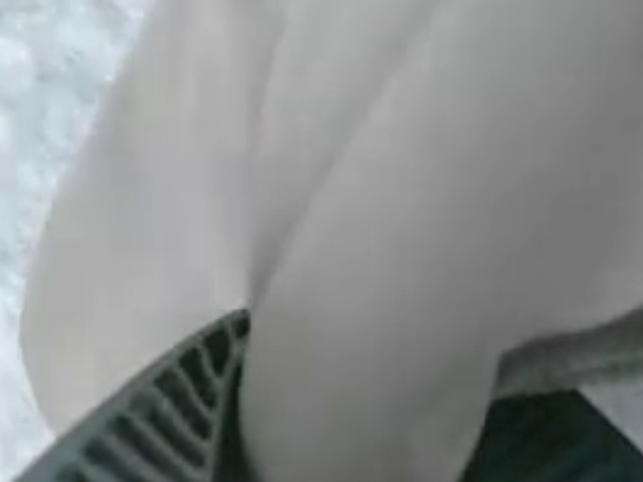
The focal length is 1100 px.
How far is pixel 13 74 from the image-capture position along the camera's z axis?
224 millimetres

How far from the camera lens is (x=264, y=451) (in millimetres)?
111

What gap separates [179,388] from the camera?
11.3 cm

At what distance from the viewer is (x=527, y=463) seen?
0.104 metres

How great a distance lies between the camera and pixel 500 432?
0.109 m

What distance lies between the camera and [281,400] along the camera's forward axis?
0.360 ft

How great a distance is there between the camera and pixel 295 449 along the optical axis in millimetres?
109

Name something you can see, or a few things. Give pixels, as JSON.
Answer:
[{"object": "cloth", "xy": [602, 108]}]
